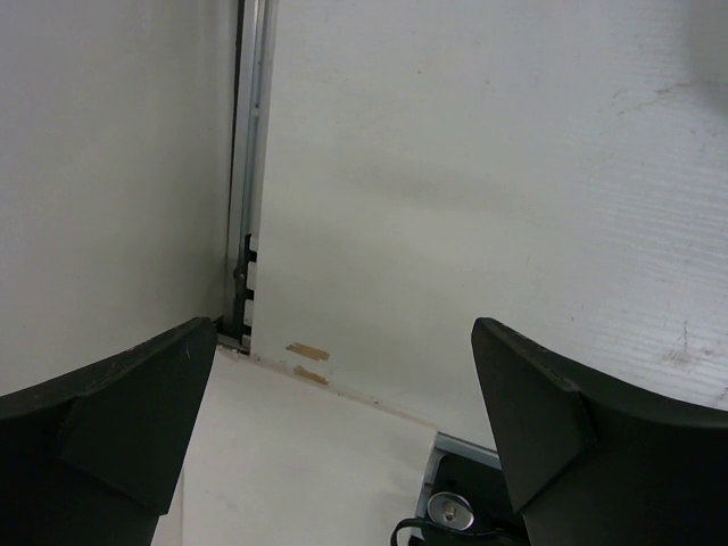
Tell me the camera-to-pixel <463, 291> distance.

approx. 254mm

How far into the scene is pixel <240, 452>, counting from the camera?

approx. 340mm

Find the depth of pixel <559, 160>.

approx. 218mm

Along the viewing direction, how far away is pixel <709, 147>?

approx. 196mm

